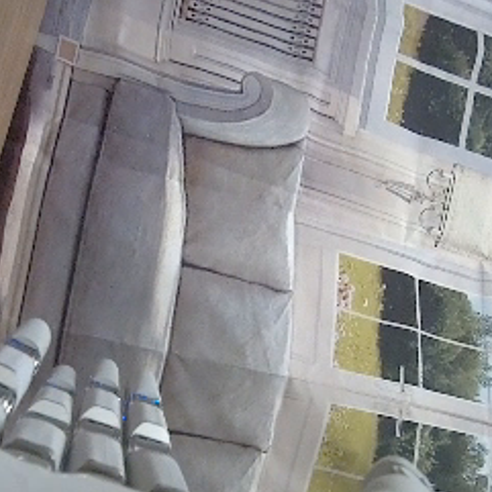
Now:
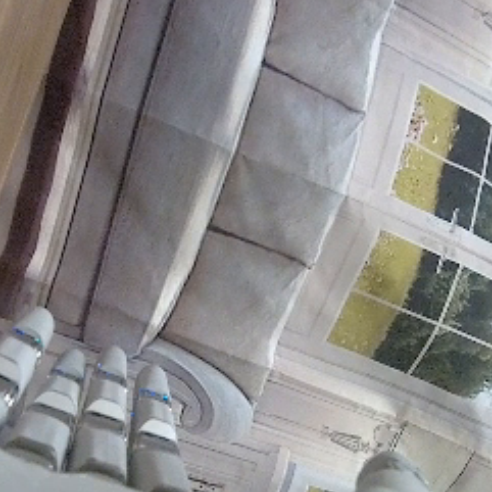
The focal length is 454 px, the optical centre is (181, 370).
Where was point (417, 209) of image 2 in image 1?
[363, 375]
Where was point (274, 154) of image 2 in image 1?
[208, 348]
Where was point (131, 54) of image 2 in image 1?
[45, 275]
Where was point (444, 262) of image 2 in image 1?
[401, 424]
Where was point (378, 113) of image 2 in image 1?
[305, 288]
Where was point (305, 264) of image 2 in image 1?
[260, 449]
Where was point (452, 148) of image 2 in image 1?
[383, 307]
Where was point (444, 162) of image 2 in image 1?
[378, 323]
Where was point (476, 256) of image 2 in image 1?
[432, 410]
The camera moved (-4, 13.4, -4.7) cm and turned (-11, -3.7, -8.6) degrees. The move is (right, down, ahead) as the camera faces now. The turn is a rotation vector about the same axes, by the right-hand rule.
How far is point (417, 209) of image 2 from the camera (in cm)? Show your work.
Same point in image 1: (363, 375)
Lens distortion: small, but non-square pixels can throw off triangulation
Depth: about 61.4 cm
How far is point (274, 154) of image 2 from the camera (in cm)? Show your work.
Same point in image 1: (208, 348)
Lens distortion: small, but non-square pixels can throw off triangulation
Depth: about 57.9 cm
